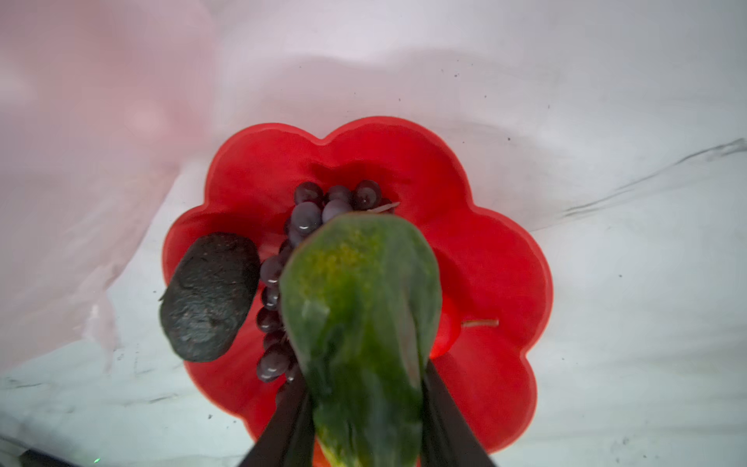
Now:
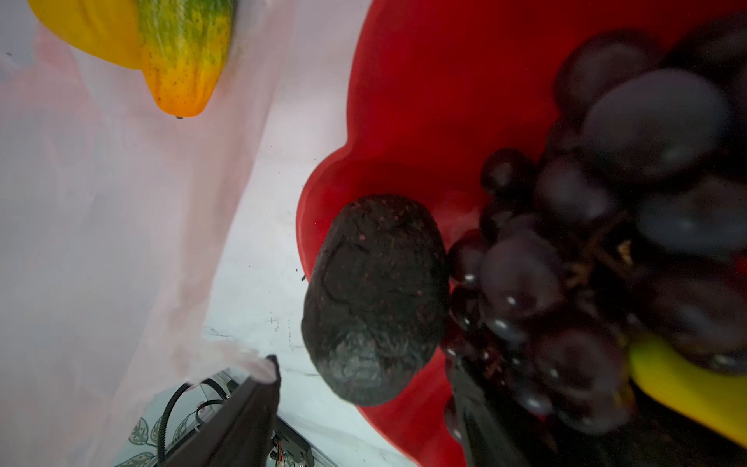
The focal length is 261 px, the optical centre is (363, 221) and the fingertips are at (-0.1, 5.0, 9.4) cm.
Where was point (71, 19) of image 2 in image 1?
out of view
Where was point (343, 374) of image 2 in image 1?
[186, 335]
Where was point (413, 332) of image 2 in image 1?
[229, 303]
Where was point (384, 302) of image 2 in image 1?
[213, 287]
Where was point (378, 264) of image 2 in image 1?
[213, 267]
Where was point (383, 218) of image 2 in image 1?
[220, 244]
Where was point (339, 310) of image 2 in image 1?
[186, 293]
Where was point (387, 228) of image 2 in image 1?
[221, 250]
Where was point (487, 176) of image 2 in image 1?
[286, 227]
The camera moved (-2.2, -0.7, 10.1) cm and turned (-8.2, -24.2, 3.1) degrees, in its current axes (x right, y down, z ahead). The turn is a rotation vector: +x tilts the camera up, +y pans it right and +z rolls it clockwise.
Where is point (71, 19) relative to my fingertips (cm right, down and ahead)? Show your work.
In image 1: out of view, so can't triangulate
Depth by eye ~ 14.6 cm
Right of the camera ~ -16.4 cm
Down from the camera ~ -10.6 cm
Offset = (right, down, depth) - fingertips = (-16.4, -10.6, 14.6) - (-0.1, 5.0, 9.4) = (-16.3, -15.6, 5.2) cm
If I closed now, would that point be between the fingertips? no
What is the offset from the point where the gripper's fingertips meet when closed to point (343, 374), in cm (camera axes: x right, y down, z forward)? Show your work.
In image 1: (186, 335)
Lens distortion: small
With the camera's turn undone = (186, 335) rotated by (8.2, 24.2, -3.1) degrees = (326, 284)
Disparity in y = 284 - 374 = -90 px
Pixels from centre = 284 - 221 = 63 px
Depth = (focal length * move down - pixels from centre * move ahead) / disparity = (261 * (-0.7) - 63 * 10.1) / (-90) = (-182.7 - 636.3) / (-90) = -819 / (-90) = 9.1 cm
Right of the camera ~ -0.7 cm
Down from the camera ~ 5.0 cm
Offset = (right, down, depth) - fingertips = (-0.7, 5.0, 9.1) - (-0.1, 5.0, 9.4) = (-0.6, 0.0, -0.3) cm
If I closed now, would that point be between the fingertips? yes
